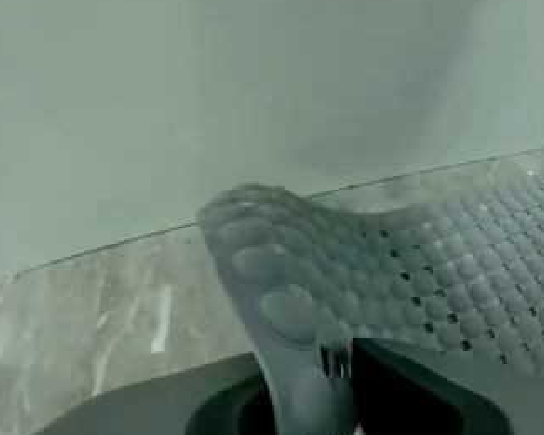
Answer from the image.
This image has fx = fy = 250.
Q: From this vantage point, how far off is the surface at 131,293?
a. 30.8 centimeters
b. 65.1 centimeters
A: a.
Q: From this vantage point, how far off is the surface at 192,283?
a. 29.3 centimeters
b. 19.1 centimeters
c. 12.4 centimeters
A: a.
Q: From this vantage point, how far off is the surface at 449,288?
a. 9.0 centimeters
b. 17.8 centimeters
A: b.
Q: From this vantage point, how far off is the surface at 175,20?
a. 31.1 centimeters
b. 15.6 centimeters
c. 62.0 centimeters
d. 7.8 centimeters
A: b.
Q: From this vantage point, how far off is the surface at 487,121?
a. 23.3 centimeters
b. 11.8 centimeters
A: a.
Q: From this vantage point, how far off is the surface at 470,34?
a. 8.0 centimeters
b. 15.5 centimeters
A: b.
